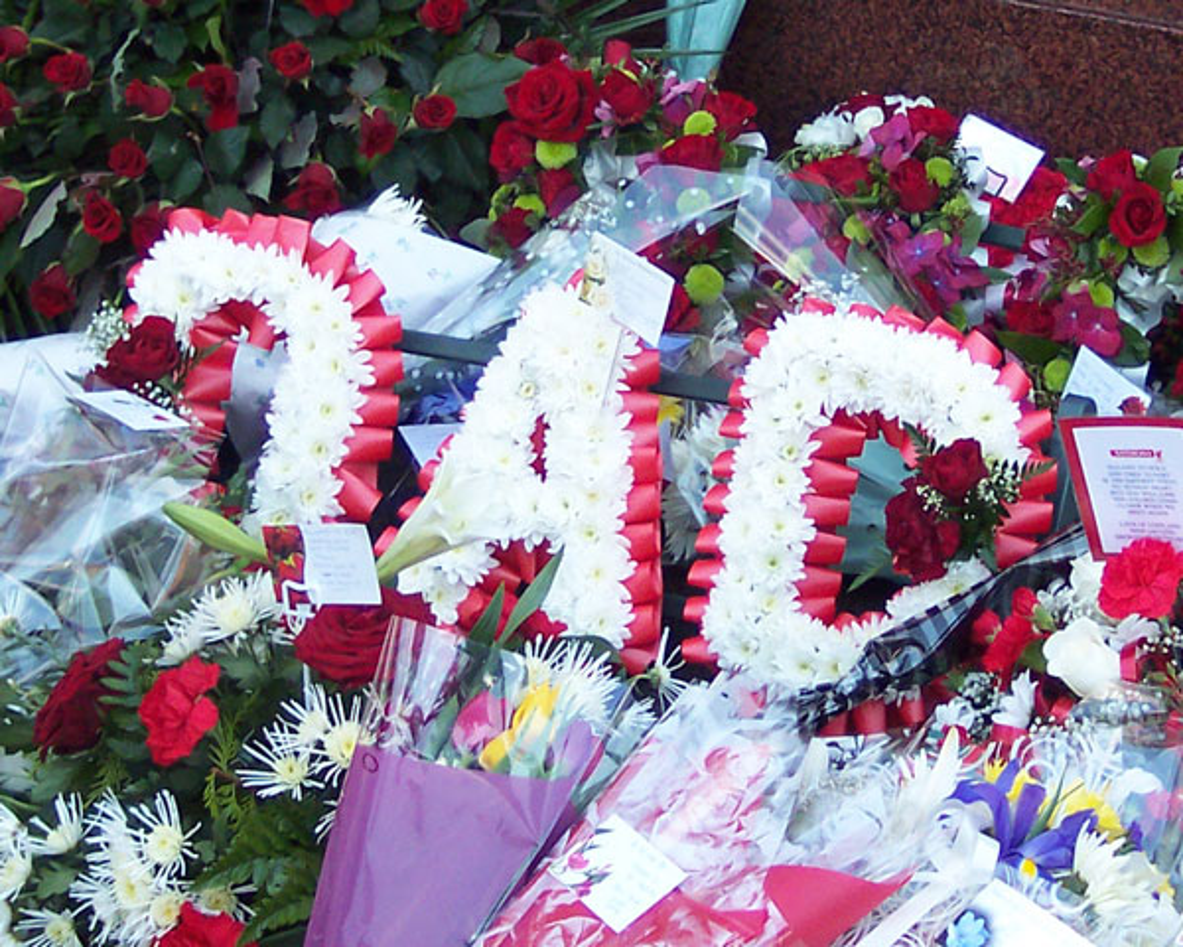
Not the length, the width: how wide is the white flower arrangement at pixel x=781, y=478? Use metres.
0.30 m
